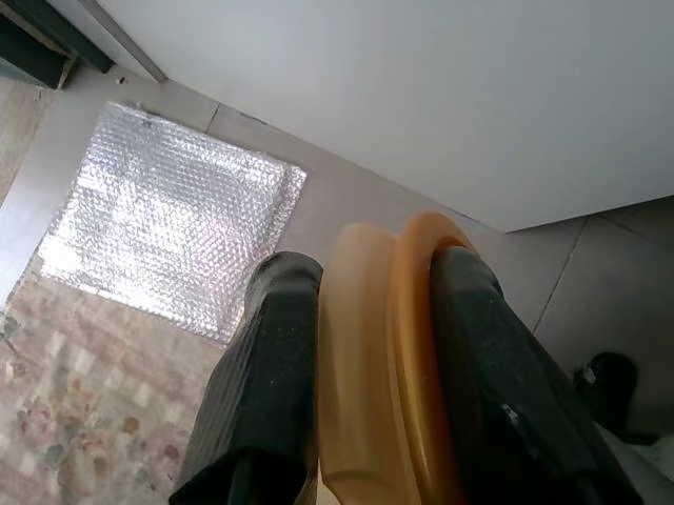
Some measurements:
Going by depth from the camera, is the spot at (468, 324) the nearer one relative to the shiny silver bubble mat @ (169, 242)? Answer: yes
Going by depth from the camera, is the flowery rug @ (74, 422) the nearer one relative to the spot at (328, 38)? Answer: no
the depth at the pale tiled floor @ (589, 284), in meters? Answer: Its depth is about 0.653 m.
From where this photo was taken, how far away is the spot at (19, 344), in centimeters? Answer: Around 66.1 cm.
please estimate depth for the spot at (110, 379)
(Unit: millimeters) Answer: 655 mm.
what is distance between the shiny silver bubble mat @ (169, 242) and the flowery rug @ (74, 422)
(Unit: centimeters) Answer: About 32.1 cm.
